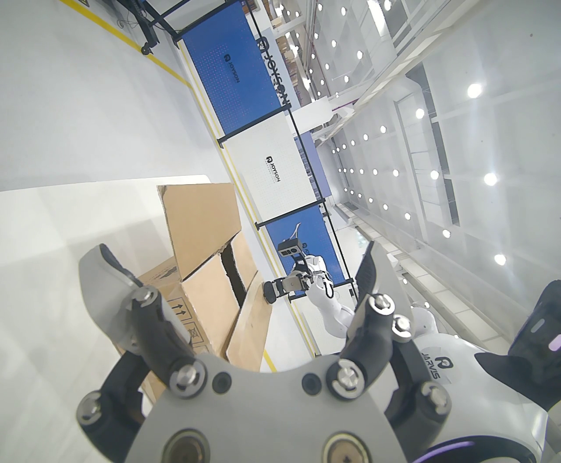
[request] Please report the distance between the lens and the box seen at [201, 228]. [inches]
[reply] 12.8 inches
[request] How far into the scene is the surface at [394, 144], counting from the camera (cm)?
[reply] 584.8 centimeters
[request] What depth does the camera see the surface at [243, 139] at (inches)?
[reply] 119.4 inches
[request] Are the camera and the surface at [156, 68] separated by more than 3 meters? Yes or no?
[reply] No
